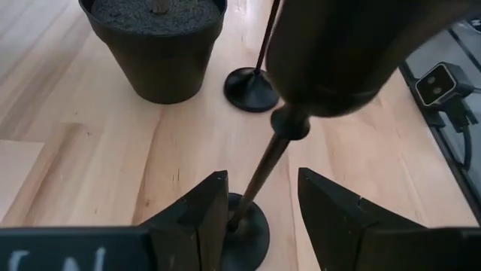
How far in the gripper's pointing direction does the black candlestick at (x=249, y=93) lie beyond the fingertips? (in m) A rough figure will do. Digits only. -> 0.19
